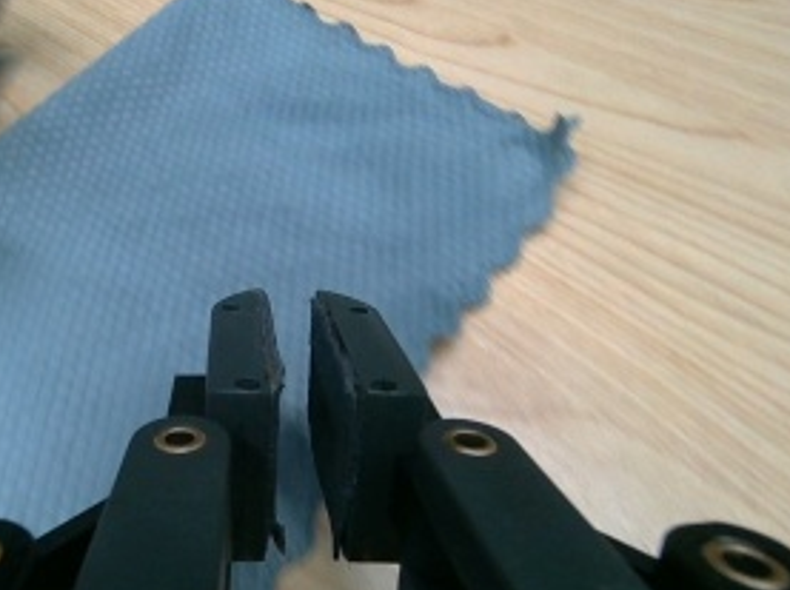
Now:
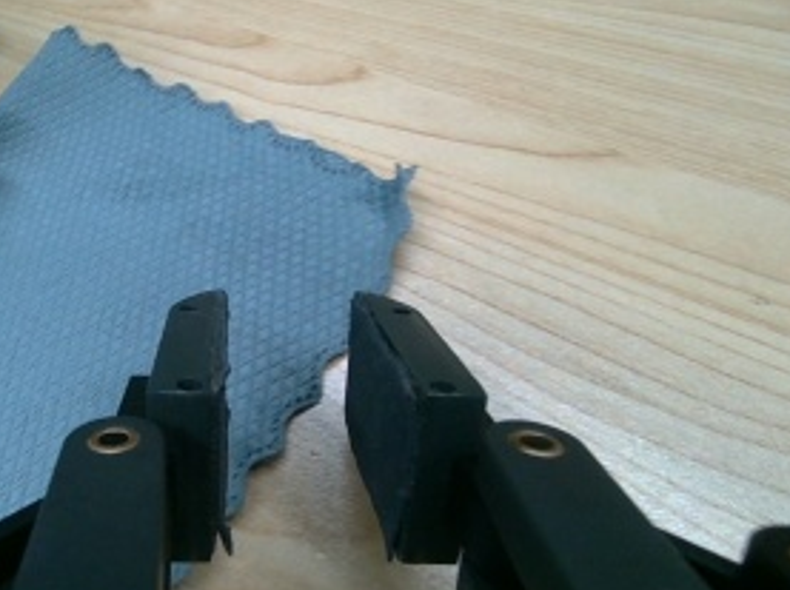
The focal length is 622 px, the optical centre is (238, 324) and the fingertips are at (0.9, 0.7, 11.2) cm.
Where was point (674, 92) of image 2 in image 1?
out of view
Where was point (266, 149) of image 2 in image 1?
[426, 93]
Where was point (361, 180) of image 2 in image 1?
[518, 127]
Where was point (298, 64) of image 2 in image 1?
[447, 24]
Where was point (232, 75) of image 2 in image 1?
[385, 26]
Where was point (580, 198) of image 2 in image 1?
[711, 166]
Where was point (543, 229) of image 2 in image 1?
[680, 188]
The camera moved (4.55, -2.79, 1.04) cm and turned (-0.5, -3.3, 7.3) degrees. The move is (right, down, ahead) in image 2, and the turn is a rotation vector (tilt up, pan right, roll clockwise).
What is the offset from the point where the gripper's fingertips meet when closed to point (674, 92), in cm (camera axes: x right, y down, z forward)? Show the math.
Match in image 1: out of view, so can't triangulate
Estimated depth ~ 14.6 cm
Right of the camera ~ 10.4 cm
Down from the camera ~ -5.5 cm
Offset = (right, down, depth) - fingertips = (10.4, -5.5, 14.6) - (0.9, 0.7, 11.2) = (9.5, -6.2, 3.4) cm
Between the fingers? no
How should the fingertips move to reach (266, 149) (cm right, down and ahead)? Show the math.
Match in image 1: (426, 93)
Lens distortion: small
Without the rotation = (426, 93) rotated by (0.5, 3.3, -7.3) degrees = (434, 58)
Disparity in x = 434 - 266 = 168 px
Pixels from centre = 434 - 238 = 196 px
Depth = (focal length * move right - pixels from centre * move ahead) / disparity = (622 * 4.55 - 196 * 1.04) / 168 = (2830.1 - 203.84) / 168 = 2626.26 / 168 = 15.6 cm
Right of the camera = (x - centre x) * depth / focal length = (266 - 238) * 15.6 / 622 = 0.7 cm
Down from the camera = (y - centre y) * depth / focal length = (149 - 324) * 15.6 / 622 = -4.4 cm
Offset = (right, down, depth) - fingertips = (0.7, -4.4, 15.6) - (0.9, 0.7, 11.2) = (-0.2, -5.1, 4.4) cm
Between the fingers? no
